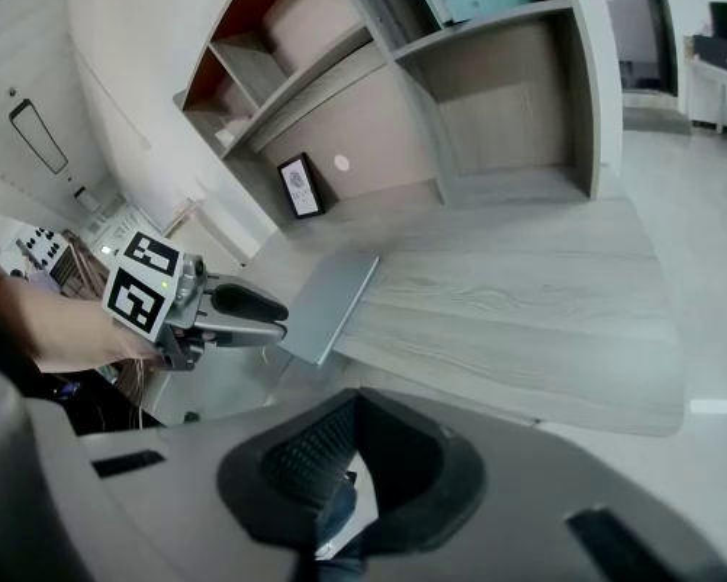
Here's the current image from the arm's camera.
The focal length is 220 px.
Who's closer to the camera, the spot at pixel (216, 376) or the spot at pixel (234, 115)? The spot at pixel (234, 115) is the nearer one.
Does the camera see the spot at pixel (227, 392) at a greater distance than the spot at pixel (473, 279)? Answer yes or no. Yes.
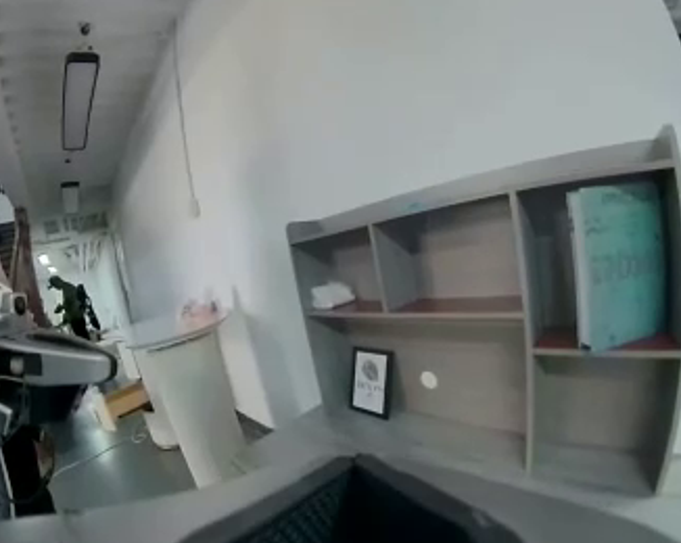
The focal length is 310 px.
Who's closer to the camera, the spot at pixel (105, 408) or the spot at pixel (489, 203)? The spot at pixel (489, 203) is the nearer one.
Does the camera see the spot at pixel (521, 353) at a greater distance than the spot at pixel (625, 295)? Answer yes or no. Yes.
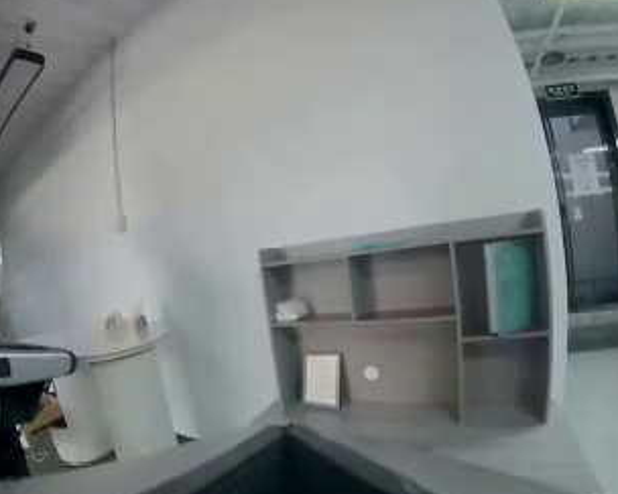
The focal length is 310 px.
Who's closer to the camera, the spot at pixel (163, 356) or the spot at pixel (537, 348)? The spot at pixel (537, 348) is the nearer one.
Does the camera see the spot at pixel (273, 397) at a greater distance than the spot at pixel (460, 47)? Answer yes or no. Yes.
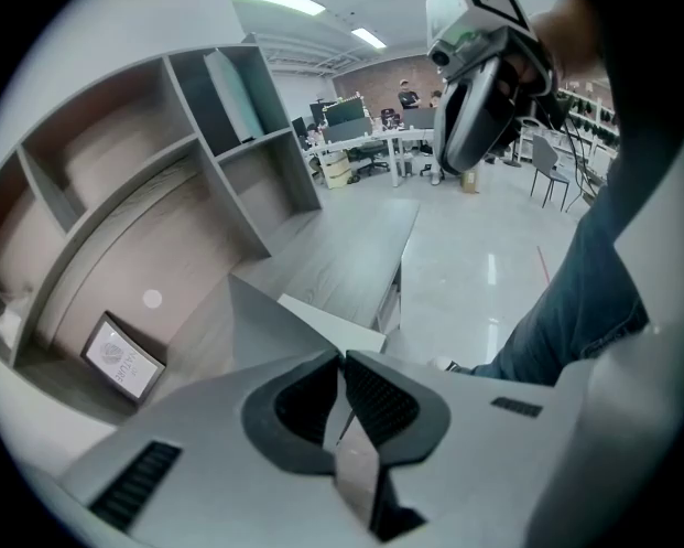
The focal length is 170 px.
Who's closer to the camera, the spot at pixel (346, 301) or the spot at pixel (444, 208)? The spot at pixel (346, 301) is the nearer one.
Does the camera see the spot at pixel (393, 258) at a greater distance than the spot at pixel (369, 299)? Answer yes or no. Yes.
